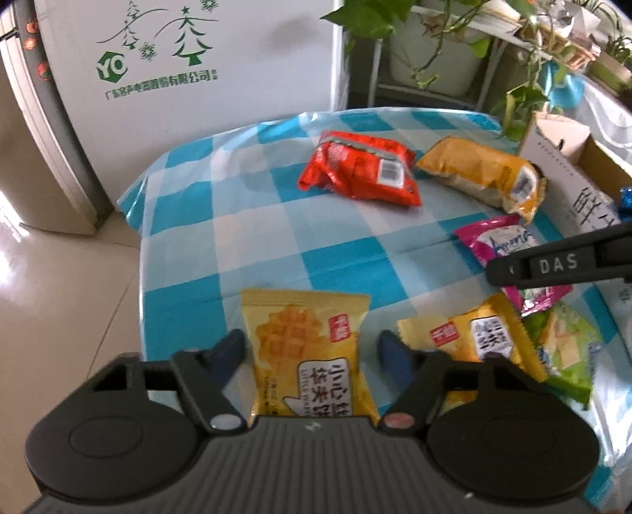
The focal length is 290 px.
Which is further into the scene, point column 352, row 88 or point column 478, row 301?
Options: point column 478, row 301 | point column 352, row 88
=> point column 352, row 88
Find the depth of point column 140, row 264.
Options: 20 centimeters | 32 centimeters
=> 20 centimeters
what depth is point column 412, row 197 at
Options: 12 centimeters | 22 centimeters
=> 22 centimeters
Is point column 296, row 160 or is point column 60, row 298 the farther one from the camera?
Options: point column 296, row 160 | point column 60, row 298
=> point column 60, row 298
